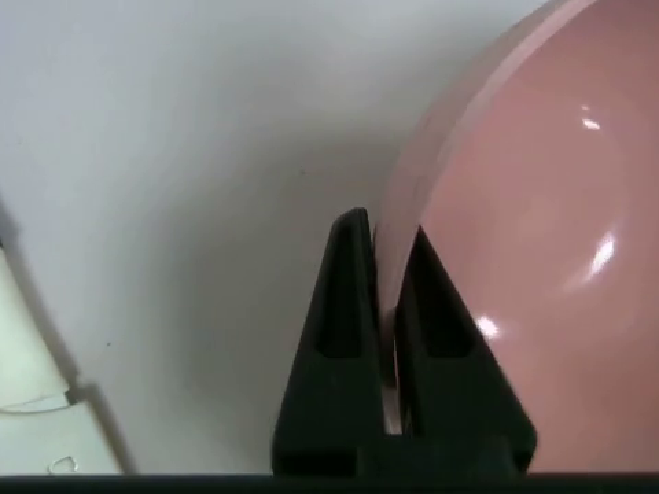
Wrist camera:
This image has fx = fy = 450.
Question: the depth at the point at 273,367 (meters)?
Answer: Close to 0.163 m.

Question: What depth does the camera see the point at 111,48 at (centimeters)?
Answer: Looks like 16.4 cm.

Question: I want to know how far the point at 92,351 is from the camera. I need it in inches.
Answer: The depth is 5.9 in.

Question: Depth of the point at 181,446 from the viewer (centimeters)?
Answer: It's 15.2 cm away.

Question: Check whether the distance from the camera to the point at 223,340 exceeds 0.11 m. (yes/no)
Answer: Yes

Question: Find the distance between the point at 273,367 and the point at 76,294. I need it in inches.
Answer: Straight line: 2.8 in.

